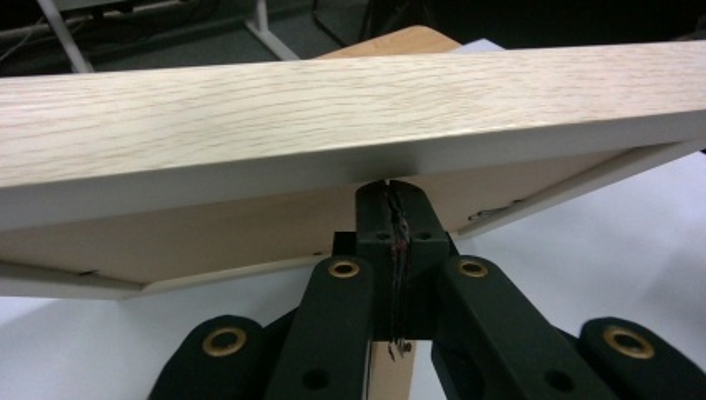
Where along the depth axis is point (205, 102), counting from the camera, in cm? Approximately 7.4 cm.
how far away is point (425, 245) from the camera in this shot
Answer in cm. Approximately 7.6 cm.
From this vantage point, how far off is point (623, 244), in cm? Approximately 28.7 cm.
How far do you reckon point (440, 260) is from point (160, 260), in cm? Approximately 15.9 cm.
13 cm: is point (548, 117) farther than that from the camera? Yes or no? No.
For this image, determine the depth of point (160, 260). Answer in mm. Approximately 184 mm.
